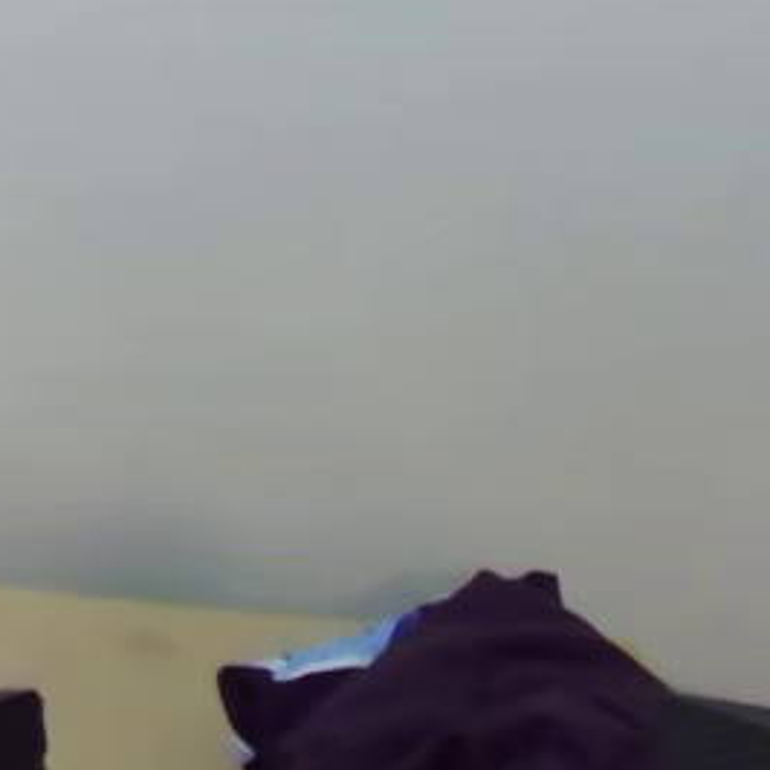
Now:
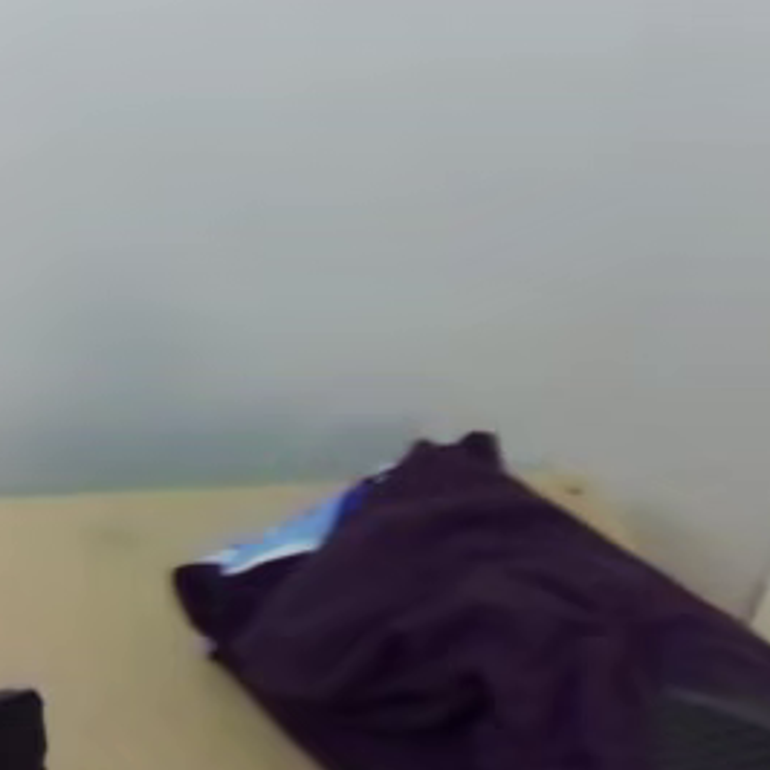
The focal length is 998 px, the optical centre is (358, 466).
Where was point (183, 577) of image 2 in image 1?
[229, 677]
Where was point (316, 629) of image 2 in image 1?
[369, 732]
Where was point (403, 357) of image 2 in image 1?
[460, 507]
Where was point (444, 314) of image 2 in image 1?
[505, 466]
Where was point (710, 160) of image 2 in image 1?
out of view
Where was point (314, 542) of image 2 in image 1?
[367, 658]
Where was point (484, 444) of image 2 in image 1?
[547, 582]
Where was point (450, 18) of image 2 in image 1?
[539, 168]
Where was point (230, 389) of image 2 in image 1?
[284, 519]
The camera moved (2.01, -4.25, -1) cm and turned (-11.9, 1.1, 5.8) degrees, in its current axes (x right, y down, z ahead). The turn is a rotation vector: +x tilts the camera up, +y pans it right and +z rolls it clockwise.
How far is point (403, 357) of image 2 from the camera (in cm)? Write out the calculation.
Same point in image 1: (460, 507)
Lens distortion: small
Without the rotation = (460, 507) rotated by (11.9, -1.1, -5.8) degrees = (435, 289)
Parallax in y = 289 − 357 = -68 px
Pixels from centre = 289 − 466 = -177 px
Depth = (focal length × move down − pixels from centre × move ahead) / parallax = (998 × (-4.25) − (-177) × (-1)) / (-68) = (-4241.5 − 177) / (-68) = -4418.5 / (-68) = 65.0 cm
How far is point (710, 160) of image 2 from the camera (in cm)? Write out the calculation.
Same point in image 1: out of view, so can't triangulate
Estimated depth ≈ 62.2 cm
